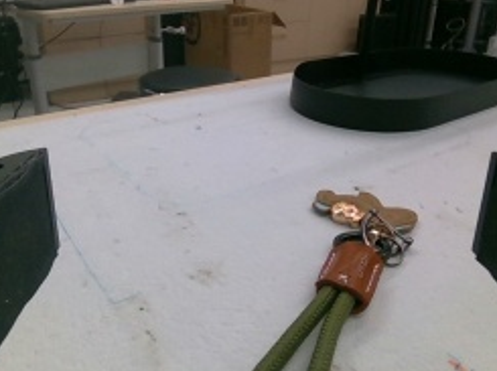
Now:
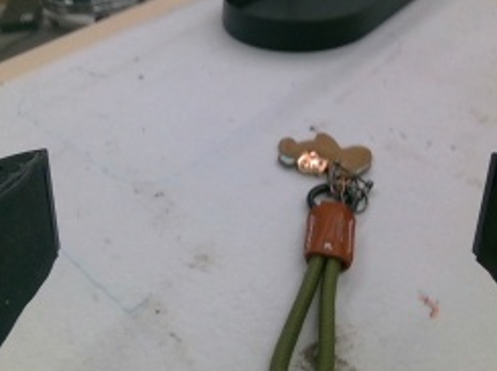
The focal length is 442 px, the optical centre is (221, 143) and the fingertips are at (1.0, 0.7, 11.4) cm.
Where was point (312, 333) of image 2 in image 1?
[305, 367]
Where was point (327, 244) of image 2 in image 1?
[343, 276]
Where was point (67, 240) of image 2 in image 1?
[80, 233]
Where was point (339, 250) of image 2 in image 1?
[356, 284]
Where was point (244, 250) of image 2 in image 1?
[252, 275]
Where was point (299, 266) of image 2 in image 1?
[307, 299]
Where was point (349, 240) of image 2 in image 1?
[371, 281]
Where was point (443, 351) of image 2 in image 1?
out of view
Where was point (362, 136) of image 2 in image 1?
[410, 203]
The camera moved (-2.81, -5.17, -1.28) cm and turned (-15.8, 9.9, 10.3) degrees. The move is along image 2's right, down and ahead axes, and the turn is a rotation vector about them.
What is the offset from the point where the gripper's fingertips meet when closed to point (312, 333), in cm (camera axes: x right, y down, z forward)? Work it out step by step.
Same point in image 1: (305, 367)
Lens distortion: small
Without the rotation = (305, 367) rotated by (15.8, -9.9, -10.3) degrees = (248, 217)
Disparity in y = 217 - 333 = -116 px
Pixels from centre = 217 - 143 = 74 px
Depth = (focal length · move down - pixels from centre · move ahead) / disparity = (442 · (-5.17) - 74 · (-1.28)) / (-116) = (-2285.14 - (-94.72)) / (-116) = -2190.42 / (-116) = 18.9 cm
Right of the camera = (x - centre x) · depth / focal length = (312 - 221) · 18.9 / 442 = 3.9 cm
Down from the camera = (y - centre y) · depth / focal length = (333 - 143) · 18.9 / 442 = 8.1 cm
From the fingertips = (right, down, depth) - fingertips = (3.9, 8.1, 18.9) - (1.0, 0.7, 11.4) = (2.9, 7.4, 7.5) cm
Between the fingers? no
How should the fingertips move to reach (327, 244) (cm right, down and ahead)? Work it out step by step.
Same point in image 1: (343, 276)
Lens distortion: small
Without the rotation = (343, 276) rotated by (15.8, -9.9, -10.3) degrees = (270, 133)
Disparity in y = 133 - 244 = -111 px
Pixels from centre = 133 - 143 = -10 px
Depth = (focal length · move down - pixels from centre · move ahead) / disparity = (442 · (-5.17) - (-10) · (-1.28)) / (-111) = (-2285.14 - 12.8) / (-111) = -2297.94 / (-111) = 20.7 cm
Right of the camera = (x - centre x) · depth / focal length = (327 - 221) · 20.7 / 442 = 5.0 cm
Down from the camera = (y - centre y) · depth / focal length = (244 - 143) · 20.7 / 442 = 4.7 cm
From the fingertips = (right, down, depth) - fingertips = (5.0, 4.7, 20.7) - (1.0, 0.7, 11.4) = (4.0, 4.0, 9.3) cm
Between the fingers? no
